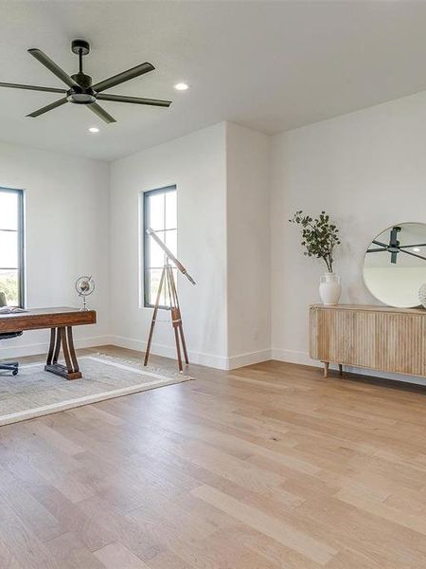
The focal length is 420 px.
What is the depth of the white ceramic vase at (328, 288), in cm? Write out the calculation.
Edges: (330, 272), (330, 305)
True size ≈ 34.2 cm
Apparent size = 305 − 272 = 33 px
Depth = focal length × true size / apparent size = 420 × 34.2 / 33 = 435.3 cm
